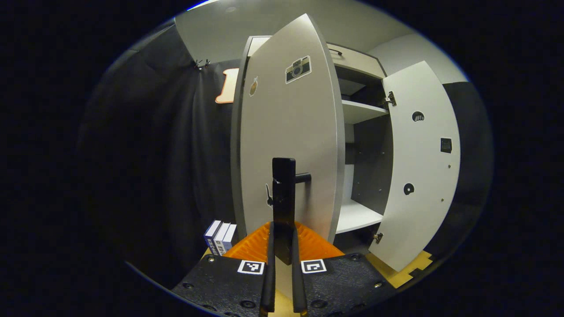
I need the actual distance from point (372, 175) to point (179, 157), not the on-screen one. (in metres) No need to be exact. Tell me briefly.
=> roughly 0.90 m
What's the range from the camera to point (224, 155) (metres)? No need to be exact. Tell me briefly.
=> That's 0.74 m.
What is the Euclidean distance between point (337, 179) and point (224, 155) (metres)? No need to be exact. Tell me briefly.
=> roughly 0.74 m
How far is point (372, 175) from me, looking through this camera (metres)? No need to be exact. Tell me briefly.
=> Estimated at 0.50 m.
So which is further, point (179, 157) or point (337, 179)? Tell me briefly.
=> That's point (179, 157).
Please identify which of point (187, 225) and point (321, 156) is nearest the camera. Tell me briefly.
=> I'd say point (321, 156).
